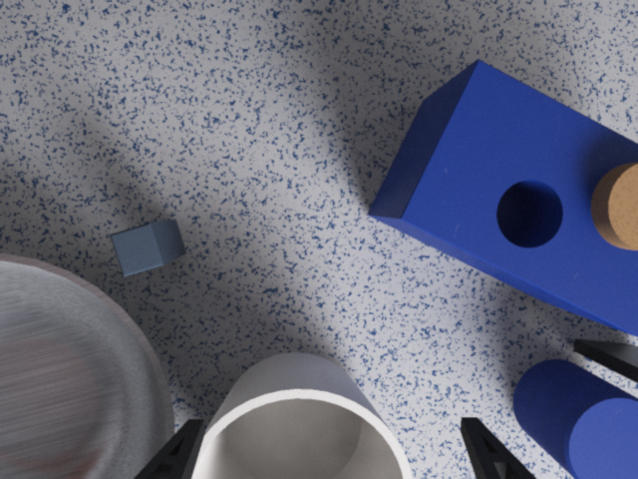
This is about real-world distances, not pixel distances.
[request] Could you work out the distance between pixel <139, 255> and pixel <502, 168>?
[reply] 136 millimetres
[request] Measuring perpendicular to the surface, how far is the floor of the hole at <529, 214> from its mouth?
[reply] 31 millimetres
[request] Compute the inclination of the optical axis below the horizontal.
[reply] 85°
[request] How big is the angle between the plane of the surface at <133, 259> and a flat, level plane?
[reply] 0°
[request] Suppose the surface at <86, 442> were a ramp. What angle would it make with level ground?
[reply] 4°
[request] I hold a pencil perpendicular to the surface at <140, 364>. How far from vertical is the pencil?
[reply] 47°
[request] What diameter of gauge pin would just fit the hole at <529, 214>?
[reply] 24 millimetres
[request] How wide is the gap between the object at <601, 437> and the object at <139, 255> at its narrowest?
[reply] 173 millimetres
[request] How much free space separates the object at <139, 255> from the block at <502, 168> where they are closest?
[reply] 87 millimetres
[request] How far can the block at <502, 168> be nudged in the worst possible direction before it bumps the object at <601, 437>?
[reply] 29 millimetres
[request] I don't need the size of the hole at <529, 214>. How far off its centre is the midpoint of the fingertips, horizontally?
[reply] 92 millimetres
